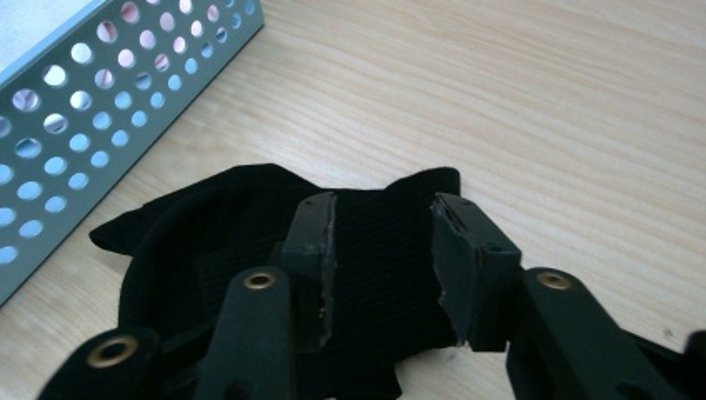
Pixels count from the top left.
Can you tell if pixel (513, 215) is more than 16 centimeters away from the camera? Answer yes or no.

yes

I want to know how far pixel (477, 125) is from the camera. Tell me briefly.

22.1 centimeters.

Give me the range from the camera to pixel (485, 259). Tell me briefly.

Approximately 7.2 centimeters.

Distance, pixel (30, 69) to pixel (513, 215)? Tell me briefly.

About 22.9 centimeters apart.

